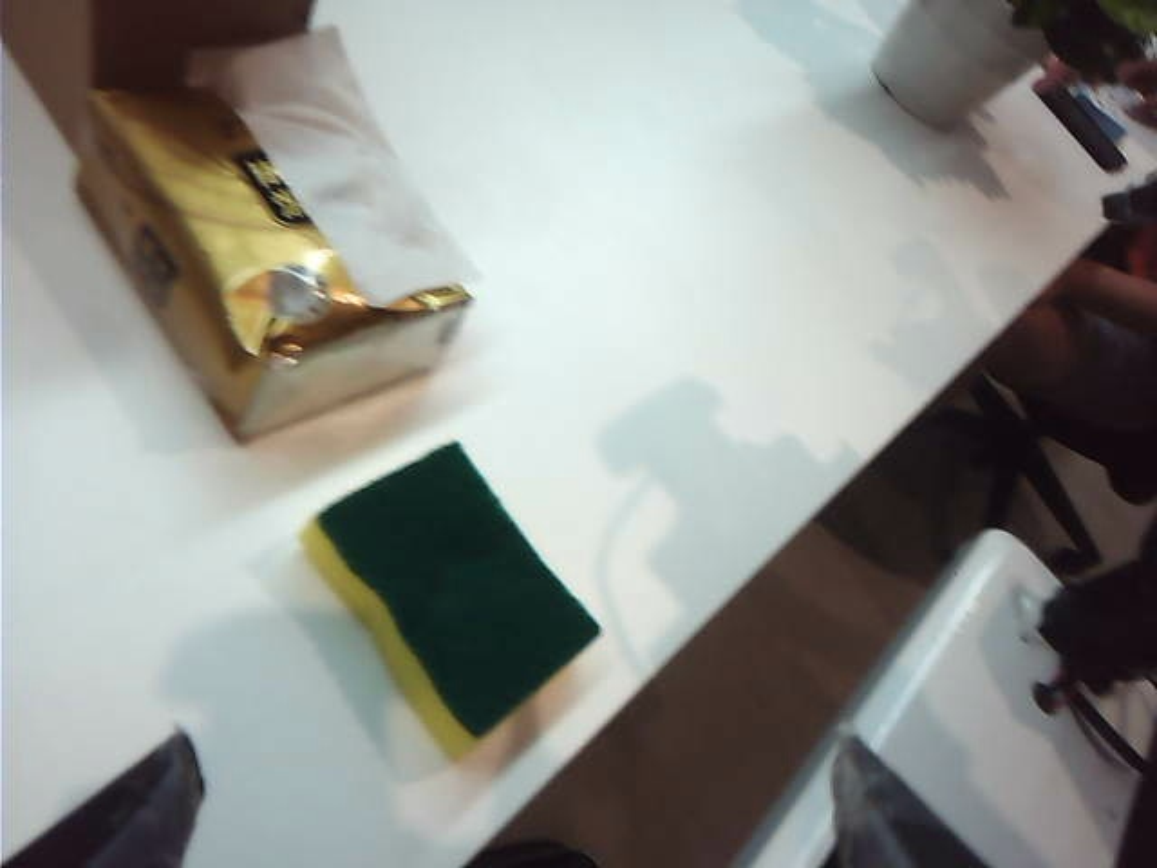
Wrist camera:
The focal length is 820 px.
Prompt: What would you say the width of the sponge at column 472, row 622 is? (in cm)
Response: About 6.9 centimeters

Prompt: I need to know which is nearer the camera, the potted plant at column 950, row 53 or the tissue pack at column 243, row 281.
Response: The tissue pack

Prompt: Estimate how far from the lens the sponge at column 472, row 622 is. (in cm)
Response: About 30.6 centimeters

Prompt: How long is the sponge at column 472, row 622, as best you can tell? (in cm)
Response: About 9.9 centimeters

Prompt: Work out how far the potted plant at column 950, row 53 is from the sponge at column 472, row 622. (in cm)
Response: About 76.5 centimeters

